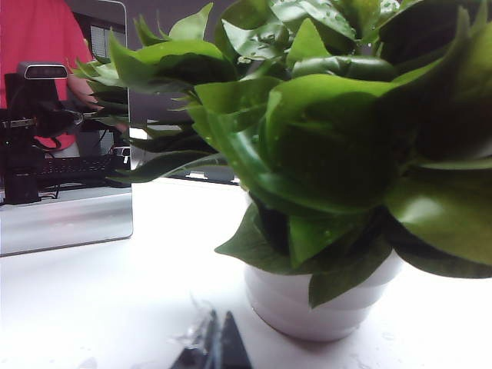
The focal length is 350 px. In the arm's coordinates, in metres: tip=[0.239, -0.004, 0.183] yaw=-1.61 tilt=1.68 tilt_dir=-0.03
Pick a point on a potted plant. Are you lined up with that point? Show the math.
Potted plant: pixel (330, 138)
Spot straight below the gripper: below the picture
Error right in the picture ~ 0.035 m
Error up in the picture ~ 0.056 m
Picture right, in the arm's axes = (cos(yaw), sin(yaw)) = (cos(-1.61), sin(-1.61)) = (-0.039, -0.999)
Picture up, in the arm's axes = (-sin(yaw), cos(yaw)) = (0.999, -0.039)
Move = error right * picture right + error up * picture up = 0.035 * (-0.039, -0.999) + 0.056 * (0.999, -0.039) = (0.055, -0.037) m
New position = tip + move = (0.239, -0.004) + (0.055, -0.037) = (0.294, -0.041) m
Length of the move = sqrt(0.055**2 + (-0.037)**2) = 0.066 m
Lined up (within 0.02 m)? 0.066 >= 0.02, so no
